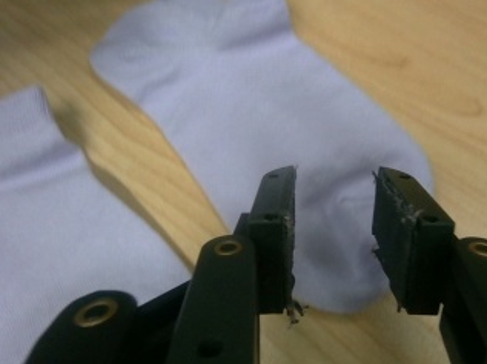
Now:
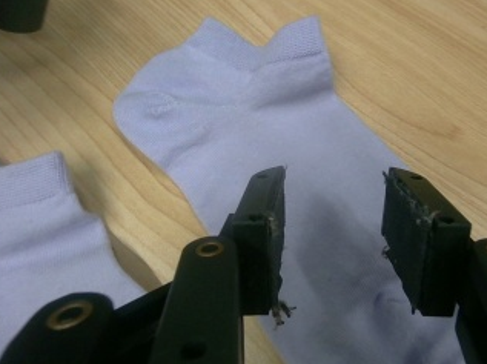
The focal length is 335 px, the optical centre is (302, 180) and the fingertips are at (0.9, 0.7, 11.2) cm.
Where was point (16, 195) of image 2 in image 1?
[1, 127]
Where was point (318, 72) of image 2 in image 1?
[275, 13]
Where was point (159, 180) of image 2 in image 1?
[132, 113]
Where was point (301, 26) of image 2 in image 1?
out of view
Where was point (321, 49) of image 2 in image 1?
out of view
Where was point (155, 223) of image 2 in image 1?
[131, 151]
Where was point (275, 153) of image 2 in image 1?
[245, 90]
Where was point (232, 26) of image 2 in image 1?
out of view
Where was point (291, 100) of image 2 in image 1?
[253, 41]
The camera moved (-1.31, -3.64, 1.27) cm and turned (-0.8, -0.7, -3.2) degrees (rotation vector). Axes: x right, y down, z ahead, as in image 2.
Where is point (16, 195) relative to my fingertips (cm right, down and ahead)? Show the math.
In image 1: (1, 127)
Lens distortion: small
Corrected for the turn = (1, 127) rotated by (0.8, 0.7, 3.2) degrees = (11, 106)
Parallax in y = 106 − 195 = -89 px
Pixels from centre = 106 − 180 = -74 px
Depth = (focal length × move down − pixels from centre × move ahead) / parallax = (335 × (-3.64) − (-74) × 1.27) / (-89) = (-1219.4 − (-93.98)) / (-89) = -1125.42 / (-89) = 12.6 cm
Right of the camera ≈ -10.9 cm
Down from the camera ≈ 0.6 cm
From the fingertips = (right, down, depth) − fingertips = (-10.9, 0.6, 12.6) − (0.9, 0.7, 11.2) = (-11.8, -0.1, 1.4) cm
Is that point where the fingertips would close? no
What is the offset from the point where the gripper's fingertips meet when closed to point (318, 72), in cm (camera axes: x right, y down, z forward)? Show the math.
In image 1: (275, 13)
Lens distortion: small
Corrected for the turn = (275, 13) rotated by (0.8, 0.7, 3.2) degrees = (288, 6)
Parallax in y = 6 − 72 = -66 px
Pixels from centre = 6 − 180 = -174 px
Depth = (focal length × move down − pixels from centre × move ahead) / parallax = (335 × (-3.64) − (-174) × 1.27) / (-66) = (-1219.4 − (-220.98)) / (-66) = -998.42 / (-66) = 15.1 cm
Right of the camera = (x − centre x) × depth / focal length = (318 − 302) × 15.1 / 335 = 0.7 cm
Down from the camera = (y − centre y) × depth / focal length = (72 − 180) × 15.1 / 335 = -4.9 cm
From the fingertips = (right, down, depth) − fingertips = (0.7, -4.9, 15.1) − (0.9, 0.7, 11.2) = (-0.2, -5.6, 3.9) cm
Is that point where the fingertips would close? no
